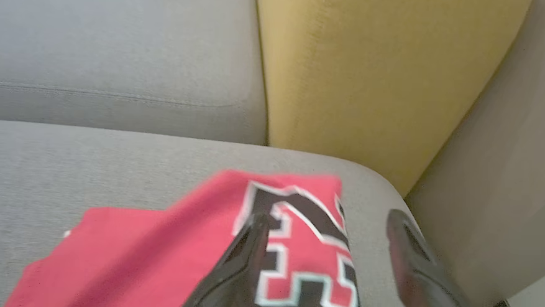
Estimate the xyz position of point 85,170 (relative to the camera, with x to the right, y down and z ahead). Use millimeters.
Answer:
(-176, 18, 322)

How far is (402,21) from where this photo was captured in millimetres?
365

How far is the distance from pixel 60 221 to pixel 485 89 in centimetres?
55.2

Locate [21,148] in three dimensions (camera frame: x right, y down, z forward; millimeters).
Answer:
(-242, -3, 335)

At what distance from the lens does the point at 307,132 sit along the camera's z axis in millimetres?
474

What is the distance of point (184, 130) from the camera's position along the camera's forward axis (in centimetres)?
49.8

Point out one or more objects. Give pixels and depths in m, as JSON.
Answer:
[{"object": "yellow backrest", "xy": [384, 54], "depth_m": 0.389}, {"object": "red garment", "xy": [112, 297], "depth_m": 0.204}]

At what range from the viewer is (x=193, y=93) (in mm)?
513

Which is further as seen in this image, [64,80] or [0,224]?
[64,80]

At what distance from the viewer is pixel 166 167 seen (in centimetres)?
34.6

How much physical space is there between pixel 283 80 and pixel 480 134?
32.1cm

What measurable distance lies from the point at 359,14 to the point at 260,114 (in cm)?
24.3

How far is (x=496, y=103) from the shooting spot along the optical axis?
1.396 ft

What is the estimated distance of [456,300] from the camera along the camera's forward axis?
63 millimetres

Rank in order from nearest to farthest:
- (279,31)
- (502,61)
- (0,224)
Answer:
(0,224), (502,61), (279,31)

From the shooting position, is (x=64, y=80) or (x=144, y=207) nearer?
(x=144, y=207)

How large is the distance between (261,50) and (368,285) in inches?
23.76

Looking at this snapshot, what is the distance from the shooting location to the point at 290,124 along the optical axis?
48.9 cm
